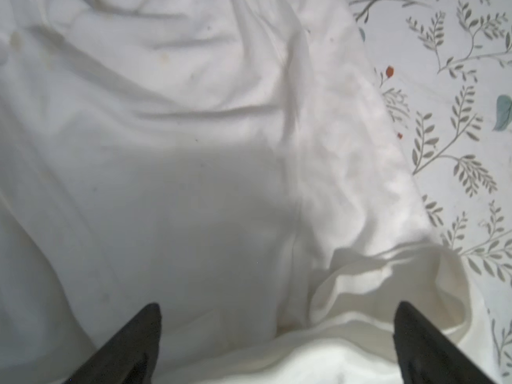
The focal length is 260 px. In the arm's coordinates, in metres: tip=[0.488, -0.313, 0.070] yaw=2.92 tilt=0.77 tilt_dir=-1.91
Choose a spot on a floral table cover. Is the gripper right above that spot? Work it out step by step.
Floral table cover: at (502, 23)
Spot straight below the gripper: (266, 305)
Gap right in the picture ~ 0.188 m
Gap up in the picture ~ 0.183 m
Picture right, in the arm's axes = (cos(yaw), sin(yaw)) = (cos(2.92), sin(2.92)) = (-0.976, 0.220)
Picture up, in the arm's axes = (-sin(yaw), cos(yaw)) = (-0.220, -0.976)
Move = gap right * picture right + gap up * picture up = 0.188 * (-0.976, 0.220) + 0.183 * (-0.220, -0.976) = (-0.224, -0.137) m
New position = tip + move = (0.488, -0.313) + (-0.224, -0.137) = (0.264, -0.450) m
Length of the move = sqrt((-0.224)**2 + (-0.137)**2) = 0.263 m
Lined up (within 0.02 m)? 0.263 >= 0.02, so no
